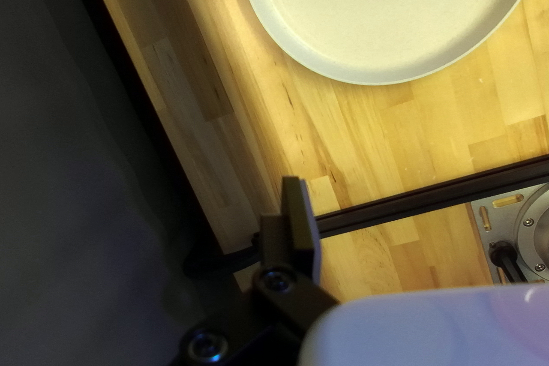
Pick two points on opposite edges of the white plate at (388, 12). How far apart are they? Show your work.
Physical span ≈ 21.4 cm
Opposite edges: (259, 19), (505, 19)
Span in pixels = 505 - 259 = 246 px
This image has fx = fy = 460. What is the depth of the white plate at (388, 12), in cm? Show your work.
Distance = focal length × physical span / span in pixels = 460 × 21.4 / 246 = 40.0 cm
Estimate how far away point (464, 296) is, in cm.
7.8
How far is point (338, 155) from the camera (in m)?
0.48
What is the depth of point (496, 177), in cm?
45.4
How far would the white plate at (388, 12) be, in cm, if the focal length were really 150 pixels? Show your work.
Distance = focal length × physical span / span in pixels = 150 × 21.4 / 246 = 13.0 cm
